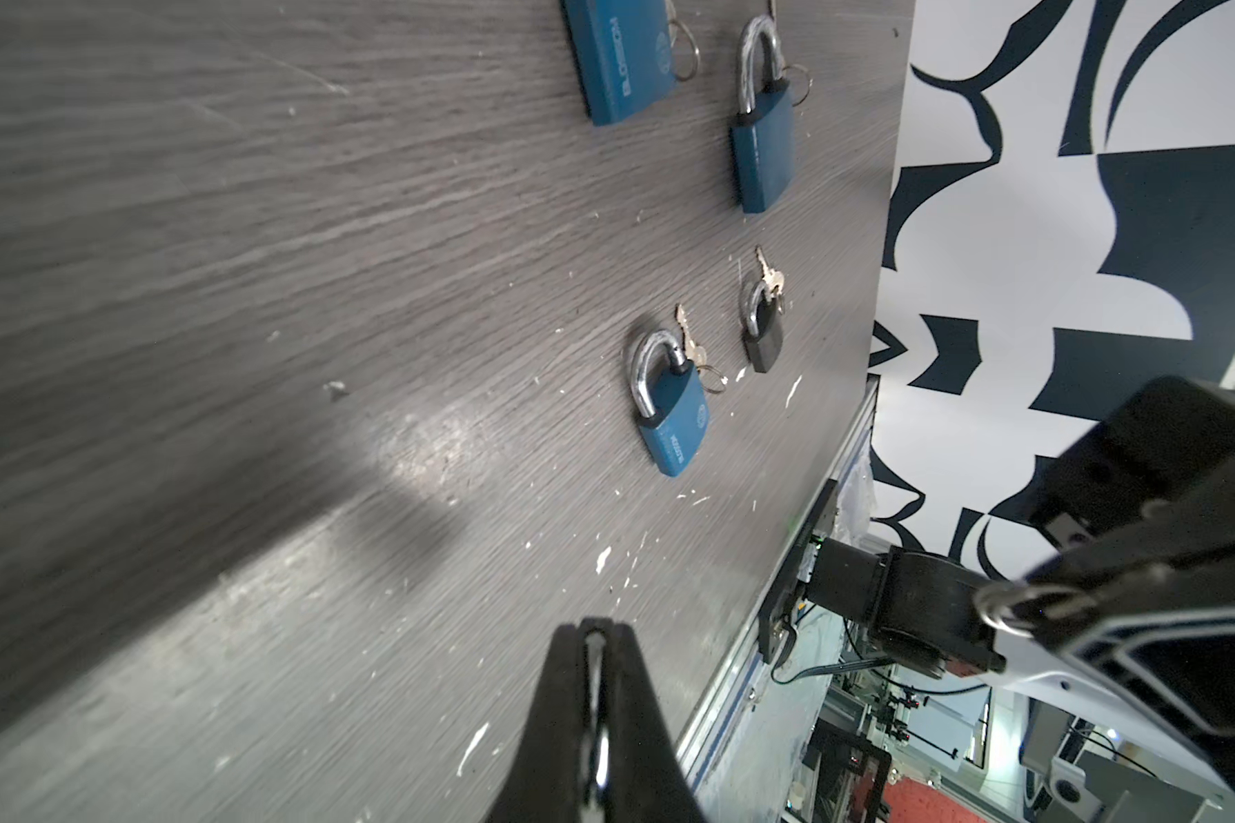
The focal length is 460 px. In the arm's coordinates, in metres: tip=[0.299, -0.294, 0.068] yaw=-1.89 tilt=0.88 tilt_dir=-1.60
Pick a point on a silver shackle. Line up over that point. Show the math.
Silver shackle: pixel (657, 338)
Spot straight below the gripper: (434, 554)
Gap right in the picture ~ 0.096 m
Gap up in the picture ~ 0.047 m
Picture right, in the arm's axes = (cos(yaw), sin(yaw)) = (cos(-1.89), sin(-1.89)) = (-0.314, -0.949)
Picture up, in the arm's axes = (-sin(yaw), cos(yaw)) = (0.949, -0.314)
Move = gap right * picture right + gap up * picture up = 0.096 * (-0.314, -0.949) + 0.047 * (0.949, -0.314) = (0.014, -0.106) m
Target = tip + move = (0.299, -0.294) + (0.014, -0.106) = (0.313, -0.400) m
Length of the move = sqrt(0.014**2 + (-0.106)**2) = 0.107 m
Already lined up (within 0.02 m)? 0.107 >= 0.02, so no
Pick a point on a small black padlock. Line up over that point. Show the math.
Small black padlock: pixel (763, 338)
Spot straight below the gripper: (434, 554)
Gap right in the picture ~ 0.201 m
Gap up in the picture ~ 0.035 m
Picture right, in the arm's axes = (cos(yaw), sin(yaw)) = (cos(-1.89), sin(-1.89)) = (-0.314, -0.949)
Picture up, in the arm's axes = (-sin(yaw), cos(yaw)) = (0.949, -0.314)
Move = gap right * picture right + gap up * picture up = 0.201 * (-0.314, -0.949) + 0.035 * (0.949, -0.314) = (-0.030, -0.202) m
Target = tip + move = (0.299, -0.294) + (-0.030, -0.202) = (0.269, -0.496) m
Length of the move = sqrt((-0.030)**2 + (-0.202)**2) = 0.204 m
Already lined up (within 0.02 m)? 0.204 >= 0.02, so no
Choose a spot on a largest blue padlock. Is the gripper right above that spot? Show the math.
Largest blue padlock: pixel (616, 25)
Spot straight below the gripper: (434, 554)
Gap right in the picture ~ 0.055 m
Gap up in the picture ~ 0.131 m
Picture right, in the arm's axes = (cos(yaw), sin(yaw)) = (cos(-1.89), sin(-1.89)) = (-0.314, -0.949)
Picture up, in the arm's axes = (-sin(yaw), cos(yaw)) = (0.949, -0.314)
Move = gap right * picture right + gap up * picture up = 0.055 * (-0.314, -0.949) + 0.131 * (0.949, -0.314) = (0.107, -0.093) m
Target = tip + move = (0.299, -0.294) + (0.107, -0.093) = (0.406, -0.387) m
Length of the move = sqrt(0.107**2 + (-0.093)**2) = 0.142 m
Lined up (within 0.02 m)? 0.142 >= 0.02, so no
